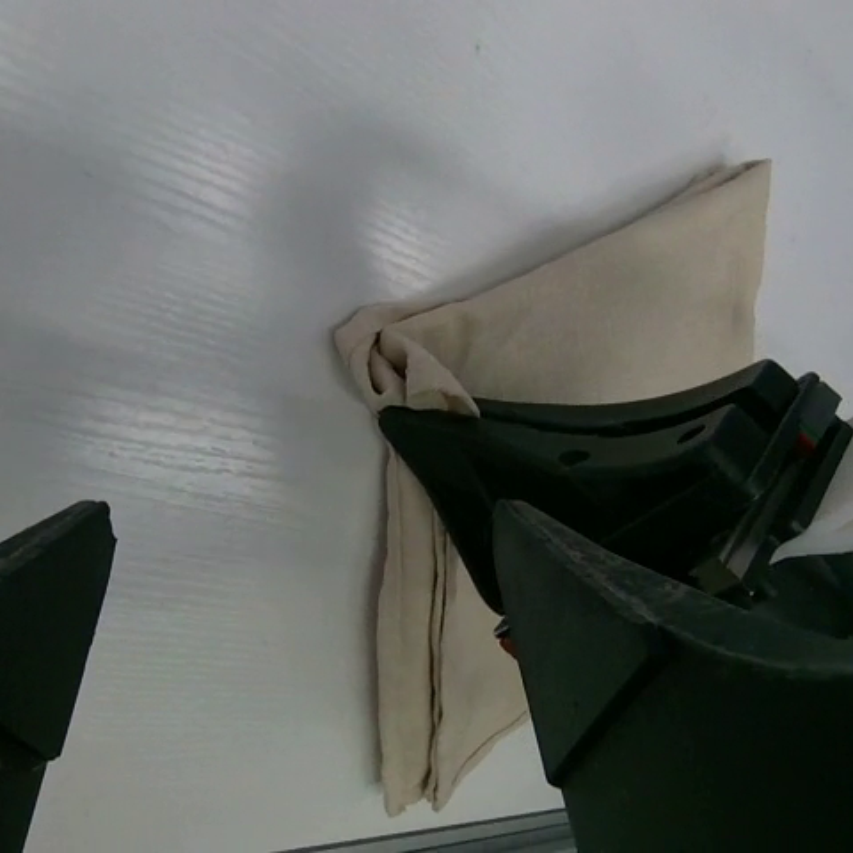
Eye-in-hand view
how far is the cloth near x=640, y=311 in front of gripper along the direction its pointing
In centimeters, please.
Around 15.0 centimetres forward.
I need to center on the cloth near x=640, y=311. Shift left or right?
Right, I think.
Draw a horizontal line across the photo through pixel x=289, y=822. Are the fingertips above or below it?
In the photo, the fingertips are above pixel x=289, y=822.
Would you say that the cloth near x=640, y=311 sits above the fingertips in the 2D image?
Yes.
